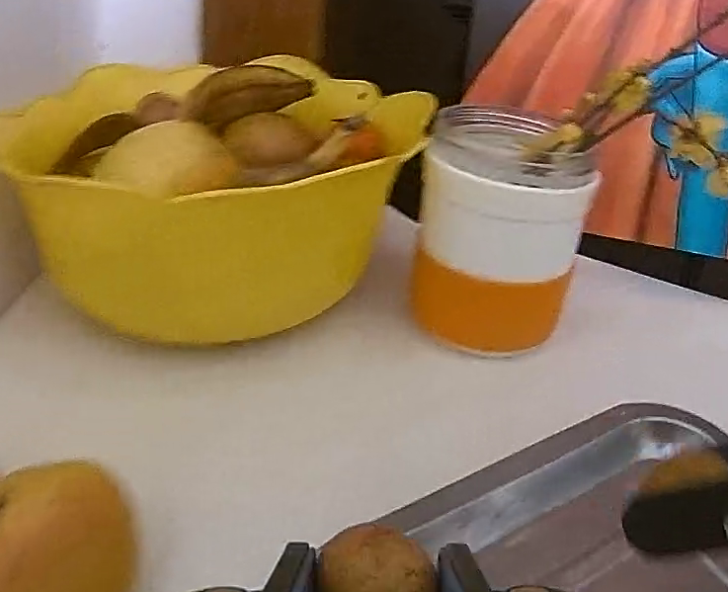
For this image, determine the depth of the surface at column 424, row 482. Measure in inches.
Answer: About 10.6 inches.
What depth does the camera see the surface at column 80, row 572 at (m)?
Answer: I'd say 0.175 meters.
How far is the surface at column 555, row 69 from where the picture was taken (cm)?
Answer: Depth: 62.4 centimeters.
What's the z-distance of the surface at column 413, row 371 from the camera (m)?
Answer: Maybe 0.330 meters.
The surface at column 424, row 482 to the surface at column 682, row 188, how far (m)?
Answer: 0.526 meters
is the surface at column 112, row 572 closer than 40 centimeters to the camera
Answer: yes
